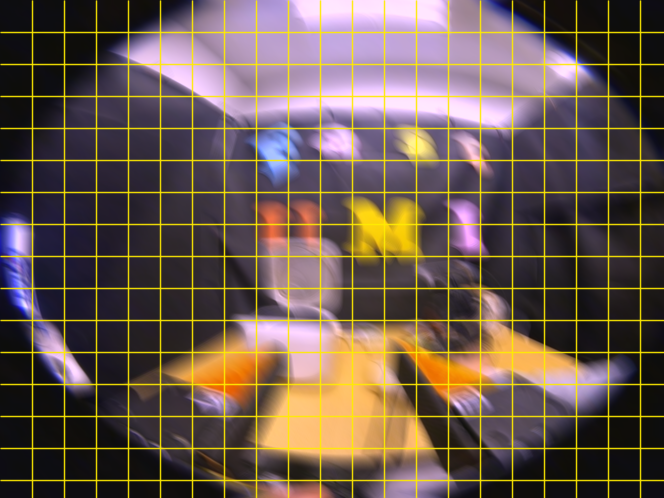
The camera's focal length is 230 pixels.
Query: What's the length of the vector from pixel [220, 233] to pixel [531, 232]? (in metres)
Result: Estimated: 1.605 metres.
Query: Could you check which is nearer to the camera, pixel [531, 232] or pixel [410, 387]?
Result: Closer: pixel [410, 387]
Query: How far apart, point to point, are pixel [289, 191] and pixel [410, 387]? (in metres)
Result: I get 1.075 metres.
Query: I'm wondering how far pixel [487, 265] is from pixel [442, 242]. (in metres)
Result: 0.278 metres
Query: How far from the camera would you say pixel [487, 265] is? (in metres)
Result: 0.900 metres or so.
